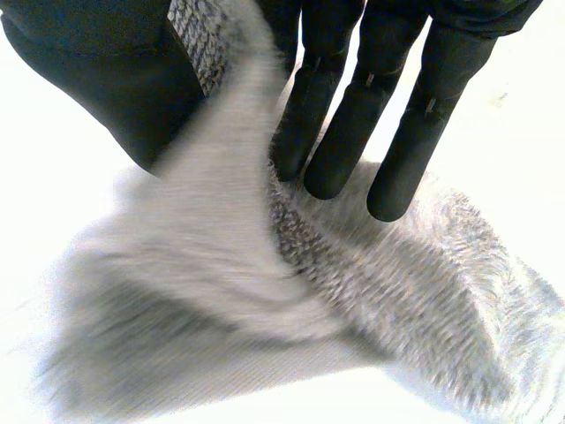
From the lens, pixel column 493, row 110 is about 47 cm away.
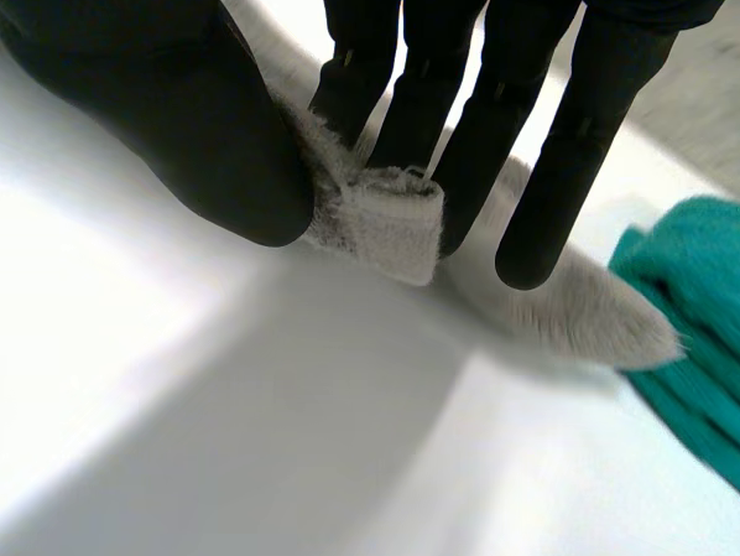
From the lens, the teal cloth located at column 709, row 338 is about 22 cm away.
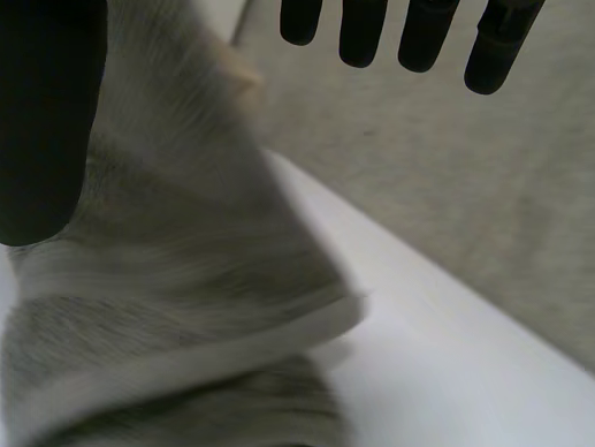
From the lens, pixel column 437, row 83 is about 57 cm away.
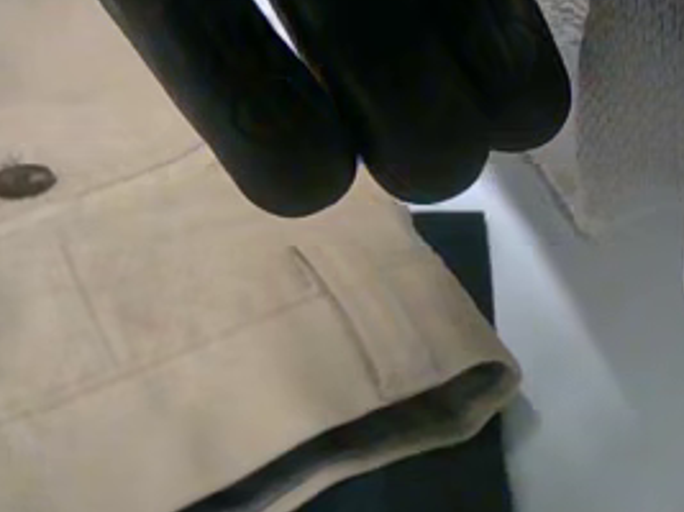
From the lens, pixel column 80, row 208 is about 28 cm away.
